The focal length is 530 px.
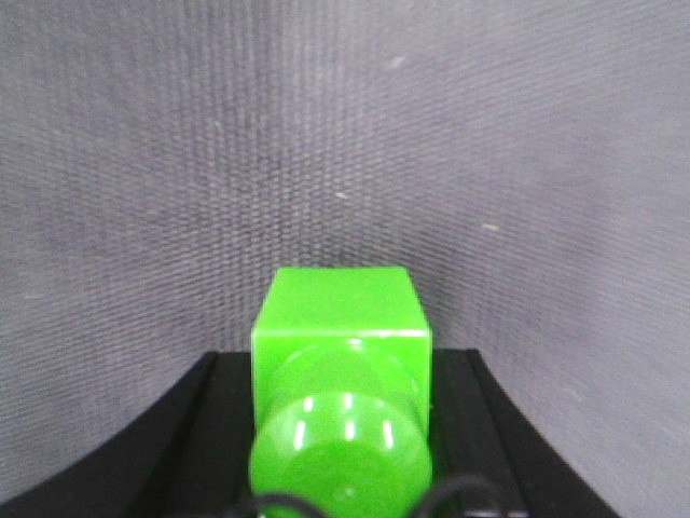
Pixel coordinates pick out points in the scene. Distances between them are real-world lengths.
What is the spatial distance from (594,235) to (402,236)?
0.046m

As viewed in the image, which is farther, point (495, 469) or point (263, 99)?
point (263, 99)

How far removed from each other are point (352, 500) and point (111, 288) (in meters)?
0.085

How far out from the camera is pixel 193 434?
0.085 m

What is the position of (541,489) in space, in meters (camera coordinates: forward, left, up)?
(0.071, -0.028, -0.034)

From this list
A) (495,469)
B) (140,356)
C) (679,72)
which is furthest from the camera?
(140,356)

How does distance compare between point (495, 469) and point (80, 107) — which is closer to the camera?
point (495, 469)

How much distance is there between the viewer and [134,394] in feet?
0.467

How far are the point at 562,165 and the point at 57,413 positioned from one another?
14.3cm

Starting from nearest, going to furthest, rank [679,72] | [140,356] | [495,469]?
1. [495,469]
2. [679,72]
3. [140,356]

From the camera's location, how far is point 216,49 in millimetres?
123

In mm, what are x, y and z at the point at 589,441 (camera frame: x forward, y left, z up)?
(142, -68, -55)

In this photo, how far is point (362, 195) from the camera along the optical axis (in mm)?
128

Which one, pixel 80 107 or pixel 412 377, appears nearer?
pixel 412 377

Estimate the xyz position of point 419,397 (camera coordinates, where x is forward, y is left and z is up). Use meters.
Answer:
(0.091, -0.015, -0.028)

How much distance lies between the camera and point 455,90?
12.1 centimetres

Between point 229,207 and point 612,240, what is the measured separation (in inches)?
3.67

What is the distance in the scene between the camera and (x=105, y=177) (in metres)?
0.129

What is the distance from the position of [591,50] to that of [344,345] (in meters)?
0.085

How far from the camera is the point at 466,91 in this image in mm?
121

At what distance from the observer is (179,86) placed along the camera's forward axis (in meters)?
0.125

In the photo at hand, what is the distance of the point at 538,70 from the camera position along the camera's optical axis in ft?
0.392
